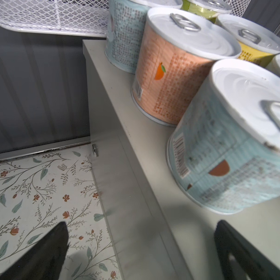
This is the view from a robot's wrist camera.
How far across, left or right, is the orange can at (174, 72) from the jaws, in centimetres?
right 2.4

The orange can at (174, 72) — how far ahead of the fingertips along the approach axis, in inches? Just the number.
2.2

